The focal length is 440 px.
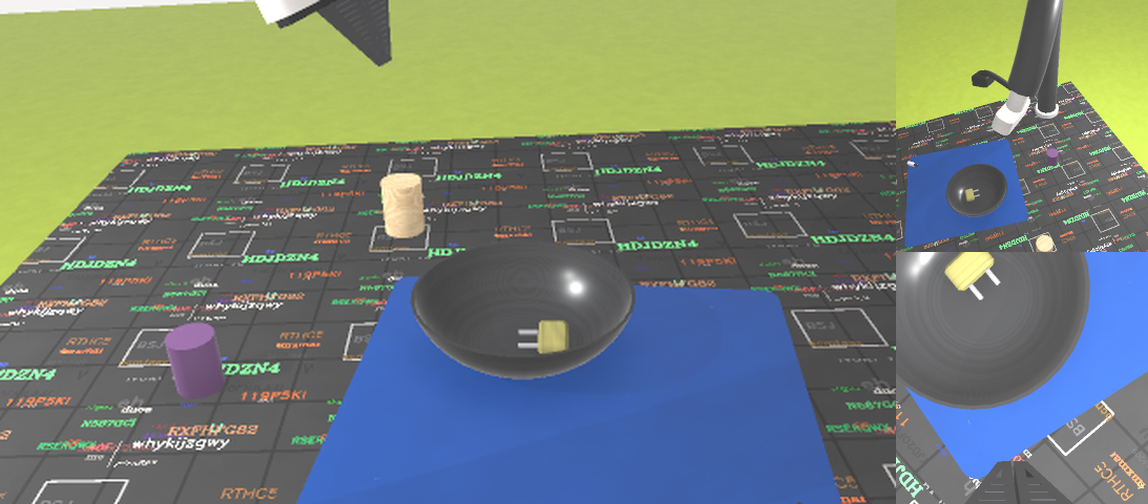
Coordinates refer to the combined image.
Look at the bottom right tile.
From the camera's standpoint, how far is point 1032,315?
373 millimetres

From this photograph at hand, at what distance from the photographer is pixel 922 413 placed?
40.0 centimetres

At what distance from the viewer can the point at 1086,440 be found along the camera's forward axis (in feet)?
1.265

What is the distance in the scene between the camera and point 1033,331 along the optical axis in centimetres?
37.0

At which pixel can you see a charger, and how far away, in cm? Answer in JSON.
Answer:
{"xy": [970, 268], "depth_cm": 35.8}

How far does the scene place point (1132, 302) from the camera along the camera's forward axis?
0.368 metres

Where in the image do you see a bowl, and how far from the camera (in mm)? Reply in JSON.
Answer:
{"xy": [957, 325], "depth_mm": 383}

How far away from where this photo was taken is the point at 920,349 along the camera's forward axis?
1.222ft
